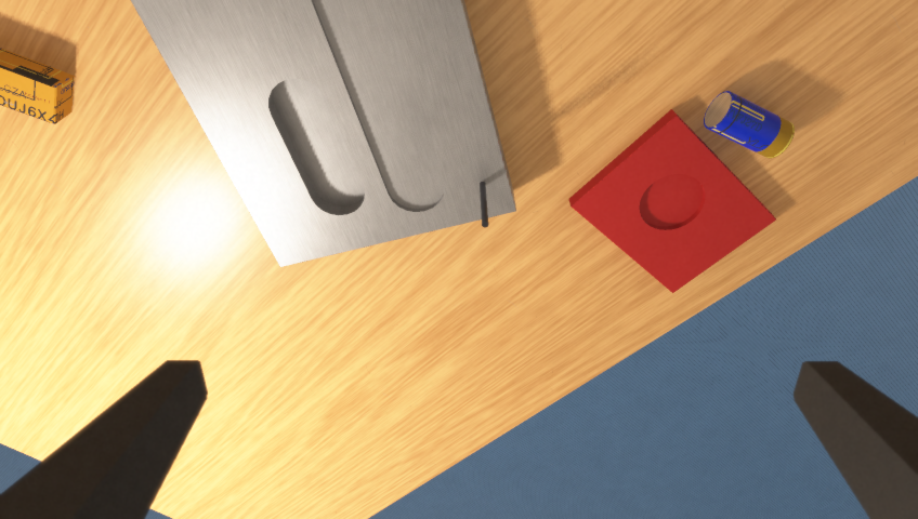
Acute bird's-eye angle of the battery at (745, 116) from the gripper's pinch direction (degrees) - 25 degrees
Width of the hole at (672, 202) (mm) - 46 millimetres
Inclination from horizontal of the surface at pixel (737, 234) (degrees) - 0 degrees
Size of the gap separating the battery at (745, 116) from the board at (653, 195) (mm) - 8 millimetres
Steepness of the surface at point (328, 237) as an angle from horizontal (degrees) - 0 degrees
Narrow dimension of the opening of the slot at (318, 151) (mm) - 37 millimetres
